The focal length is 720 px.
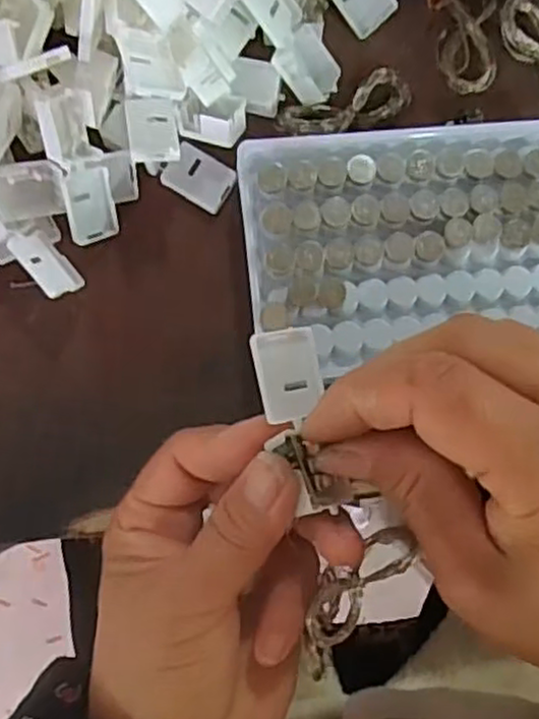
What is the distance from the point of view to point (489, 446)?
0.549 feet

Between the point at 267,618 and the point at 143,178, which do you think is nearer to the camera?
the point at 267,618

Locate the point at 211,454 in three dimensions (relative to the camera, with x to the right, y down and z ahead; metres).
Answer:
(-0.018, 0.030, 0.226)

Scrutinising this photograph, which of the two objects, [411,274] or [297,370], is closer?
[297,370]

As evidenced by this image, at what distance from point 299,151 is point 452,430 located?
6.15 inches

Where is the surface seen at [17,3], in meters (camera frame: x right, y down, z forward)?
(-0.087, -0.122, 0.264)

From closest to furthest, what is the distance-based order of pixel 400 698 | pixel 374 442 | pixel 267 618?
pixel 374 442 → pixel 267 618 → pixel 400 698

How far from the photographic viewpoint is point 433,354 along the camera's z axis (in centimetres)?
18.2

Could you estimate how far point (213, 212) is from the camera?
30.5 centimetres

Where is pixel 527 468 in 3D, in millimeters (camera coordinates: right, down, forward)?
(60, 25, 164)

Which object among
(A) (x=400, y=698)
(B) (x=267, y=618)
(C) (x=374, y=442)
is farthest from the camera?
(A) (x=400, y=698)

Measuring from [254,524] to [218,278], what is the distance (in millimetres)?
125

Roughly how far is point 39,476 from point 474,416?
0.19 meters

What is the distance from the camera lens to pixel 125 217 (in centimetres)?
30.4

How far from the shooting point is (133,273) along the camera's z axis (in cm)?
30.1

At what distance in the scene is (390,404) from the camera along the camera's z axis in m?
0.18

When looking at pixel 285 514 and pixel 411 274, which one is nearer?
pixel 285 514

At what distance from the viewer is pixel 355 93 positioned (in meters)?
0.31

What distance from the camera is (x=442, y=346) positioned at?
188mm

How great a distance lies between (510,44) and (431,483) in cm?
20.7

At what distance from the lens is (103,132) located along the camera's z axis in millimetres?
301

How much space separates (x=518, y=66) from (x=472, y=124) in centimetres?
4.0

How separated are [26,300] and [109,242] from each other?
4.1 cm
